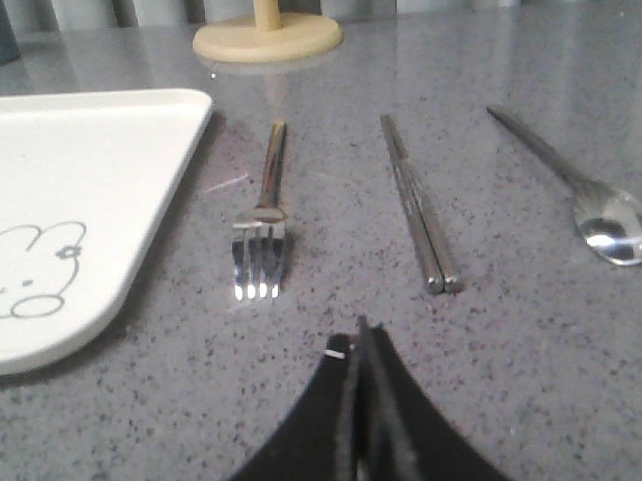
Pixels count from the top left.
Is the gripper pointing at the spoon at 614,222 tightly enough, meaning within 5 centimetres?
nope

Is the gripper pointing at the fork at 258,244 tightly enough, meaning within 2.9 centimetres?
nope

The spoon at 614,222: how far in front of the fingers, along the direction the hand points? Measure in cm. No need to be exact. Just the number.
14

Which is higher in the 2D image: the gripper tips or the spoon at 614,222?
the spoon at 614,222

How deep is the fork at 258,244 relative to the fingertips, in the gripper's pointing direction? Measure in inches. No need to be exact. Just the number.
5

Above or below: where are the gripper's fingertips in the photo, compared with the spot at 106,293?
below

